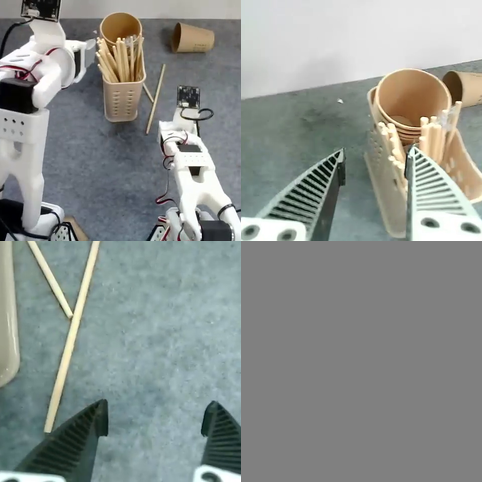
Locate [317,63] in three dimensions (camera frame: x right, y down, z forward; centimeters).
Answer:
(-8.6, -11.1, 44.2)

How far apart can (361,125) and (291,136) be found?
124 mm

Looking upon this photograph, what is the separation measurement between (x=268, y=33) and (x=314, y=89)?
4.99 inches

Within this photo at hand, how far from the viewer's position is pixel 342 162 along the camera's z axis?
122 millimetres

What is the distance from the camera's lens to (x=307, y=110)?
0.424 metres

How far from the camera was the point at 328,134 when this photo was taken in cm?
39.5

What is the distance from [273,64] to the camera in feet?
1.391

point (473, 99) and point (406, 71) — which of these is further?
point (473, 99)

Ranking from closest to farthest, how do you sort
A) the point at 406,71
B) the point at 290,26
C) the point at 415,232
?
the point at 415,232, the point at 406,71, the point at 290,26

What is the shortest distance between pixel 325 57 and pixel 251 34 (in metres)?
0.132

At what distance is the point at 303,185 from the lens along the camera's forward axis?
0.099 metres

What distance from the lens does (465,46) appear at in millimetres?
488

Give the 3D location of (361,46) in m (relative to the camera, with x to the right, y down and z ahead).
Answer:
(0.000, -0.142, 0.438)

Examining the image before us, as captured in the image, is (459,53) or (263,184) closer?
(263,184)

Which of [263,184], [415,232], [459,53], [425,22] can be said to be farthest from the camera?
[459,53]

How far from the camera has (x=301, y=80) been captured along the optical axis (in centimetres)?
46.0

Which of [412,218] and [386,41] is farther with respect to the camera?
[386,41]

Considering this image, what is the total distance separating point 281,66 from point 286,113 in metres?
0.092

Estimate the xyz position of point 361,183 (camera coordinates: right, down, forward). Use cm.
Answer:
(0.0, 9.6, 34.7)

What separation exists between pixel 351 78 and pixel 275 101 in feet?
0.529

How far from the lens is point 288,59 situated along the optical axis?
1.395 feet

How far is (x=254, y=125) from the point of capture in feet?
1.324

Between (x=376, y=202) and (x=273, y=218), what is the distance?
0.270 meters
